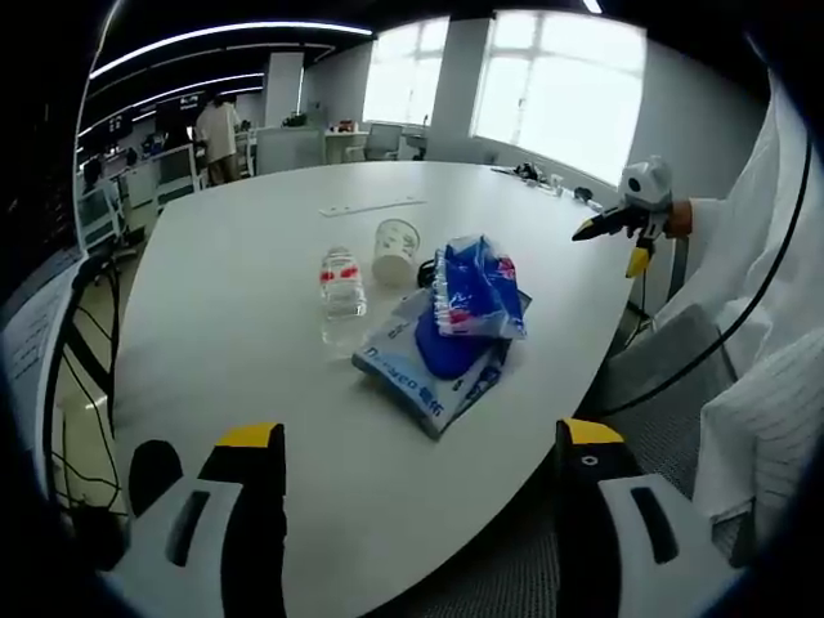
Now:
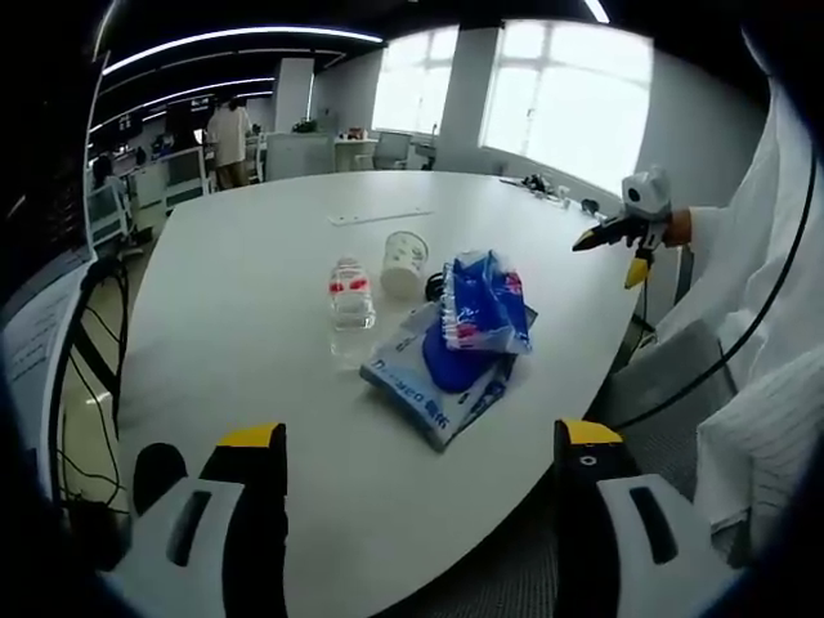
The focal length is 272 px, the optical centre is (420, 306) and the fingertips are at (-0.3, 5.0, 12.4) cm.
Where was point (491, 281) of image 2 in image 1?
[483, 266]
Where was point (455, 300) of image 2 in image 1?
[447, 286]
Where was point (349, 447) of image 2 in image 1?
[343, 438]
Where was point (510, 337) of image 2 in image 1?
[504, 322]
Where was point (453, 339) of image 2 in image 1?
[446, 325]
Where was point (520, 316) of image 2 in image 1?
[514, 300]
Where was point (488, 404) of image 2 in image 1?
[483, 391]
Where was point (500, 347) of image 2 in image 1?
[494, 331]
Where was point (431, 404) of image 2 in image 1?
[425, 392]
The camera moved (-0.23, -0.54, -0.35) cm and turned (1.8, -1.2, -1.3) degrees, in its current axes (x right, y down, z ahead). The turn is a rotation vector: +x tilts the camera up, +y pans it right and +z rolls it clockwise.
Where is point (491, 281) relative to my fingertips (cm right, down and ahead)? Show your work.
Same point in image 1: (483, 266)
Lens distortion: small
Corrected for the turn = (483, 266) rotated by (-1.8, 1.2, 1.3) degrees = (490, 276)
Shift in y = 276 - 281 = -5 px, too small to triangulate
Depth ≈ 31.8 cm
Right of the camera ≈ 8.5 cm
Down from the camera ≈ -3.0 cm
Offset = (right, down, depth) - fingertips = (8.5, -3.0, 31.8) - (-0.3, 5.0, 12.4) = (8.8, -8.0, 19.4) cm
Between the fingers? no
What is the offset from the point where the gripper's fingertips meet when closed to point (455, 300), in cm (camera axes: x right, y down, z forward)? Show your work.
Same point in image 1: (447, 286)
Lens distortion: small
Corrected for the turn = (447, 286) rotated by (-1.8, 1.2, 1.3) degrees = (453, 295)
Shift in y = 295 - 300 = -5 px, too small to triangulate
Depth ≈ 32.2 cm
Right of the camera = (x - centre x) * depth / focal length = (455 - 420) * 32.2 / 272 = 4.1 cm
Down from the camera = (y - centre y) * depth / focal length = (300 - 306) * 32.2 / 272 = -0.7 cm
Offset = (right, down, depth) - fingertips = (4.1, -0.7, 32.2) - (-0.3, 5.0, 12.4) = (4.4, -5.7, 19.8) cm
Between the fingers? no
